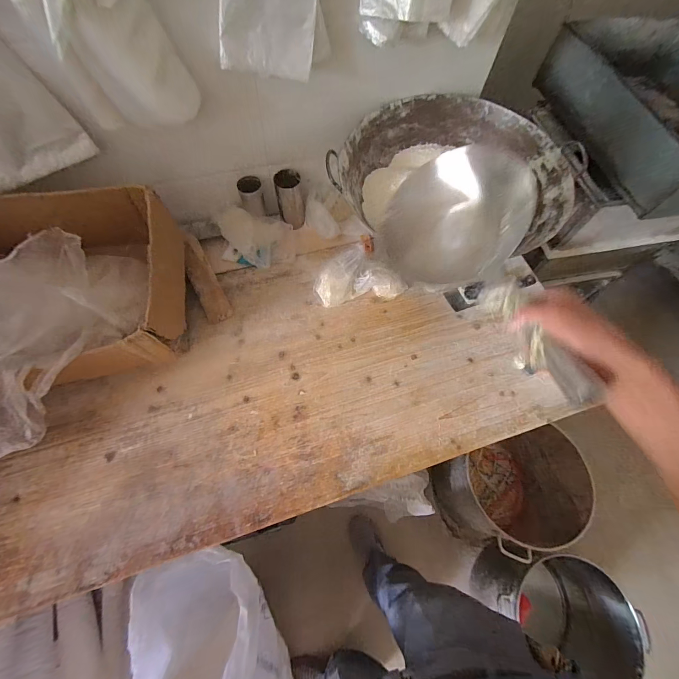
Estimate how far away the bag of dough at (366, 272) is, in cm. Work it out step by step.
Edge pixels: (314, 287), (407, 287)
Physical size ≈ 25.0 cm
Size in pixels = 407 - 314 = 93 px
Focal length ≈ 330 px
Distance from the camera = focal length × physical size / size in pixels = 330 × 25.0 / 93 = 88.7 cm
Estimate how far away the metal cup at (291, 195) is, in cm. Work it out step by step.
Edge pixels: (284, 168), (295, 229)
Physical size ≈ 17.5 cm
Size in pixels = √((295 - 284)² + (229 - 168)²) = 62 px
Distance from the camera = focal length × physical size / size in pixels = 330 × 17.5 / 62 = 93.1 cm
